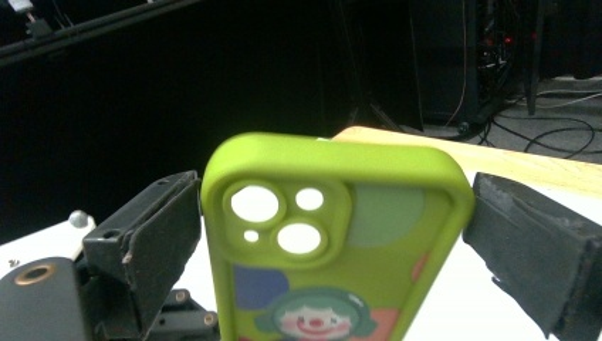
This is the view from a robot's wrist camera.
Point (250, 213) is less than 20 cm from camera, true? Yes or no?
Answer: Yes
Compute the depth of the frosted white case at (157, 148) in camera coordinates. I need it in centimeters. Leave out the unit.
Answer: No frosted white case in view
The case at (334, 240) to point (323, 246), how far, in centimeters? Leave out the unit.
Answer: 0.4
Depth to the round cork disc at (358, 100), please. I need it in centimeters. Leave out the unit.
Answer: Round cork disc not found
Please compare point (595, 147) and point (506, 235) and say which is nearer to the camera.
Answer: point (506, 235)
